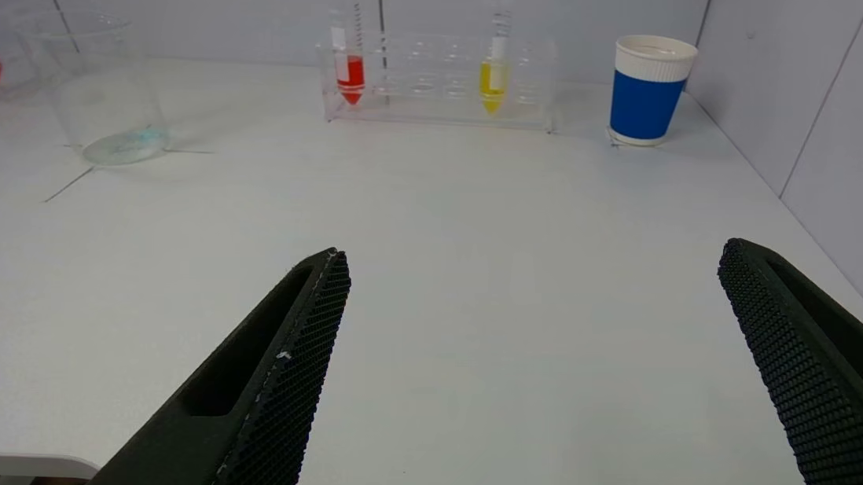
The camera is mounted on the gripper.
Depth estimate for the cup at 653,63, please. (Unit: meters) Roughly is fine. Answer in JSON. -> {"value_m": 0.46}
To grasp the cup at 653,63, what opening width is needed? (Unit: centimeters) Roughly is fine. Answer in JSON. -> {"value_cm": 6}
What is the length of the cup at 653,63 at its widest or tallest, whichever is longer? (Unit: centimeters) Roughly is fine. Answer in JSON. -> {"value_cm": 11}
